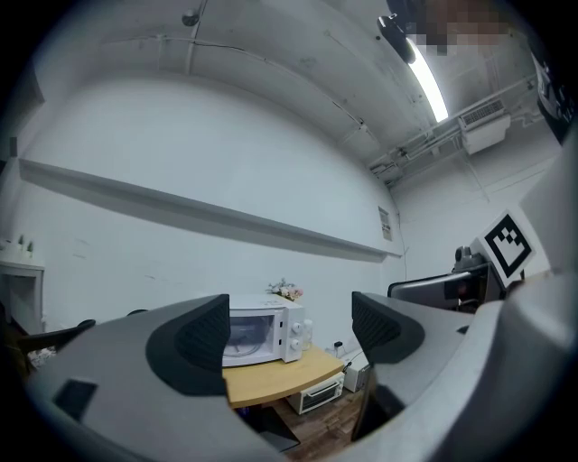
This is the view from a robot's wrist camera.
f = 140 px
Work out how far the surface at 233,282 is from the camera's viewpoint. About 841 millimeters.
Tell me the distance from the viewpoint to the surface at 324,236. About 1238 millimeters.
camera to the surface at 276,289 distance pls About 787 millimeters.
Identify whichever of the surface at 241,289 and the surface at 301,276 lies farther from the camera. The surface at 301,276.
how far away is the surface at 395,177 from the camera in this shot About 2401 millimeters.
I want to know how far the surface at 299,215 is from the camera. About 1085 millimeters.
